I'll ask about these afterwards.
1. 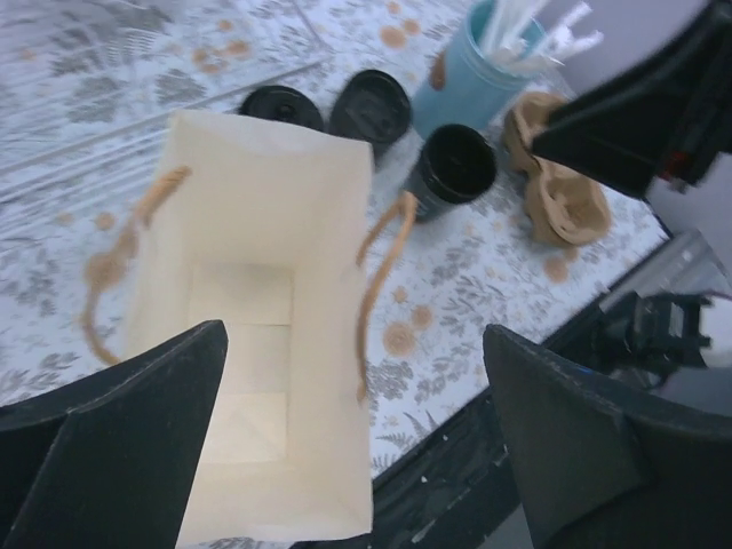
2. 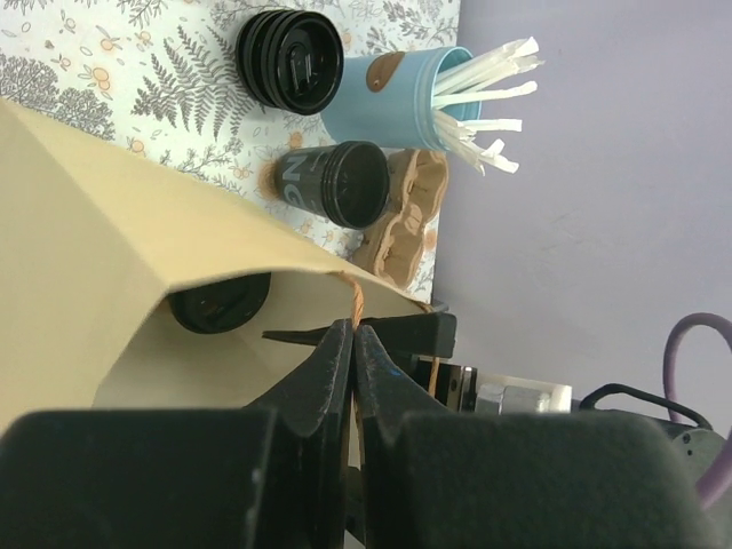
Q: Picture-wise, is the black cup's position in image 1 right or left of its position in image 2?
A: Right
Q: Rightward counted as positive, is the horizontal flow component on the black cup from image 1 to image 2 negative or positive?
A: Negative
